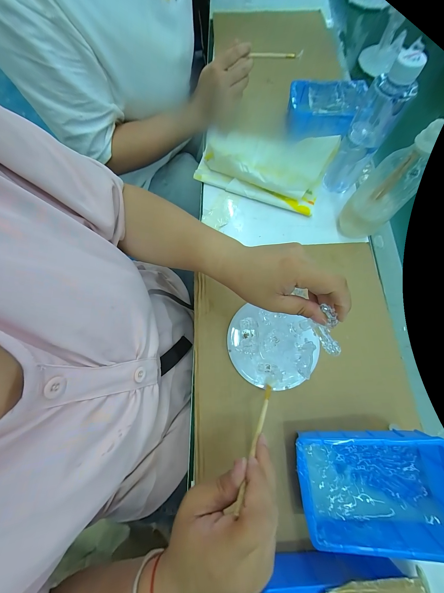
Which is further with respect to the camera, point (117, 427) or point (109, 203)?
point (109, 203)

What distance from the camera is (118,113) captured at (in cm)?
40.9

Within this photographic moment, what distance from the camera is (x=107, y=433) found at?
0.181 meters

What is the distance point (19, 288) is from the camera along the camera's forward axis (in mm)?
145

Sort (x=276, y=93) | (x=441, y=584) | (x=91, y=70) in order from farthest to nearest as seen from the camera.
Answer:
1. (x=276, y=93)
2. (x=91, y=70)
3. (x=441, y=584)

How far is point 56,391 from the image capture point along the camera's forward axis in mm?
157

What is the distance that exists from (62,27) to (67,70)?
43 mm

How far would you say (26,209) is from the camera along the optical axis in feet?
0.543

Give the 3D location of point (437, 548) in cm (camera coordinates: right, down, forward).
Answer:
(19.8, 23.1, 19.8)

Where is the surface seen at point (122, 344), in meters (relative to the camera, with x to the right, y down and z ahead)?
(-0.094, 0.045, 0.204)

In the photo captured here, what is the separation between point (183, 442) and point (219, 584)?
19.4 cm

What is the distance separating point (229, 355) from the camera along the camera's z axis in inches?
12.30

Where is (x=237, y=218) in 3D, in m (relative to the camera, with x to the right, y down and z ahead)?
(0.028, -0.142, 0.394)

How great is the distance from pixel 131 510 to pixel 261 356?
0.992 ft

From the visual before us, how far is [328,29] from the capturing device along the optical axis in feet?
1.870

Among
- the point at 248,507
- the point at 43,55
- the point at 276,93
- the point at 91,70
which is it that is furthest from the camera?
the point at 276,93

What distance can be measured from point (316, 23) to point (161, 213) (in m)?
0.708

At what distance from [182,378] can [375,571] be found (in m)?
0.289

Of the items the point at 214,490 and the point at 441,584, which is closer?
the point at 214,490

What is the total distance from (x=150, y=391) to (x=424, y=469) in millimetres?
316

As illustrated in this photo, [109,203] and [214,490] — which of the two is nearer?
[214,490]

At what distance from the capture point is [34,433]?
0.485ft

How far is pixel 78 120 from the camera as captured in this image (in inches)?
14.58
